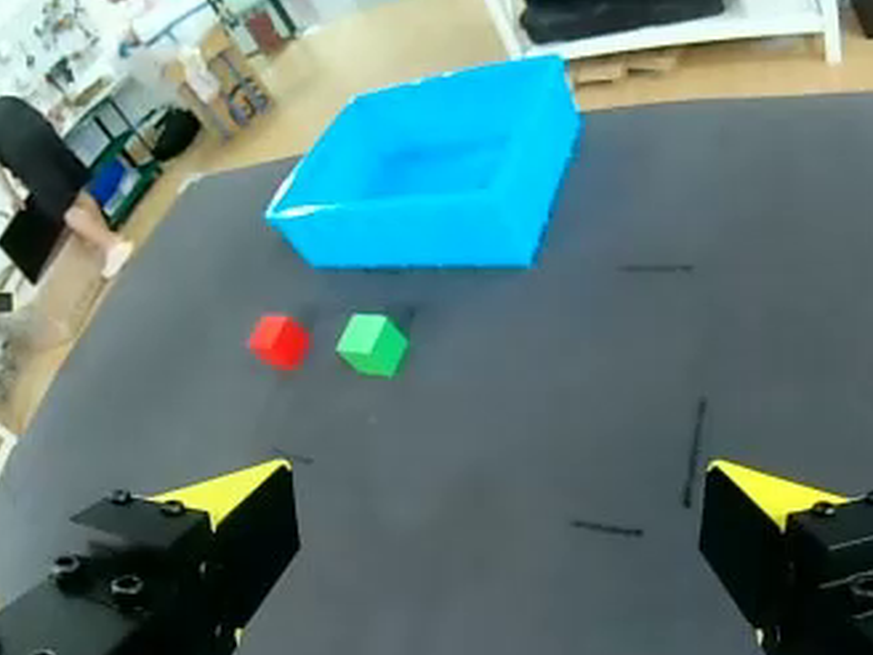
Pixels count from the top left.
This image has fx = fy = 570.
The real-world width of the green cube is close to 44 mm.
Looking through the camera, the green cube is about 355 mm away.
